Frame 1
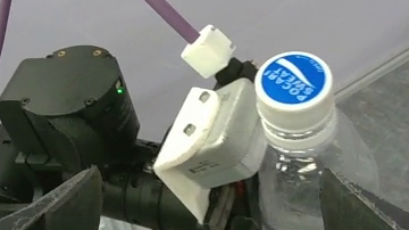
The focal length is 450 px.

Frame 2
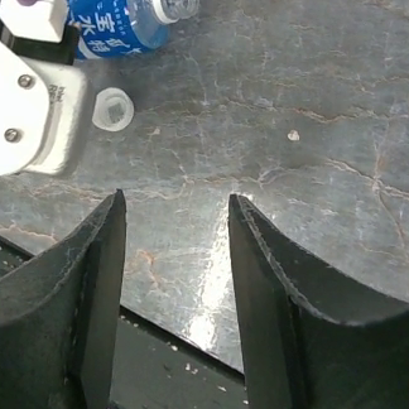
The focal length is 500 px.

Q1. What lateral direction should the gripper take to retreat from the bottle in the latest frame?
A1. right

